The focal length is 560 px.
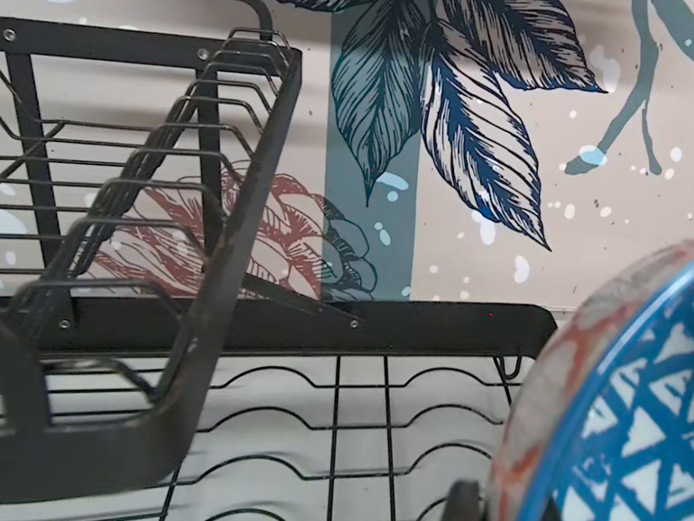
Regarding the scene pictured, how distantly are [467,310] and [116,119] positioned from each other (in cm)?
32.7

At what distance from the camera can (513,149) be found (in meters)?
0.511

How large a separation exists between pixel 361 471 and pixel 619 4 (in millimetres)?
400

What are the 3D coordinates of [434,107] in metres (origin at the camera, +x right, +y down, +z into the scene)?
(0.079, -0.129, 0.499)

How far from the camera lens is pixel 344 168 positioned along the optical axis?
0.536m

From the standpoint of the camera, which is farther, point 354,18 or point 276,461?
point 354,18

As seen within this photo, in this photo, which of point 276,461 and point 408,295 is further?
point 408,295

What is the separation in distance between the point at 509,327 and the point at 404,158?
17.9 centimetres

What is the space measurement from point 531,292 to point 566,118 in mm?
183

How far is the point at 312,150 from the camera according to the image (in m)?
0.529

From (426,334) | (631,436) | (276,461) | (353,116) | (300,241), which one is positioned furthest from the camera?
(300,241)

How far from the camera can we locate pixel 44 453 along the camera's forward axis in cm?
12.7

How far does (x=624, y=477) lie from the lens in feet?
0.386

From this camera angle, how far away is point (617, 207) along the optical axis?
1.739 feet

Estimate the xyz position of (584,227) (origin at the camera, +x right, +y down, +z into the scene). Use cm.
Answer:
(24.4, -3.0, 54.5)

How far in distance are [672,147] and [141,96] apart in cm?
48.2

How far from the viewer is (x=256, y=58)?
0.327m

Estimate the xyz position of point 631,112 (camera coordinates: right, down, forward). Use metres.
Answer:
(0.268, -0.130, 0.480)

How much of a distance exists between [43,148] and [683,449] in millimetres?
382

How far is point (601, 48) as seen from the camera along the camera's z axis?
0.454m

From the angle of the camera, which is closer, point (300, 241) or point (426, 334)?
point (426, 334)

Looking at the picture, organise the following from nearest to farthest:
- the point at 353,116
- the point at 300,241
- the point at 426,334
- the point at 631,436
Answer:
the point at 631,436 < the point at 426,334 < the point at 353,116 < the point at 300,241

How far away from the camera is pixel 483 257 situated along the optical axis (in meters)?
0.570
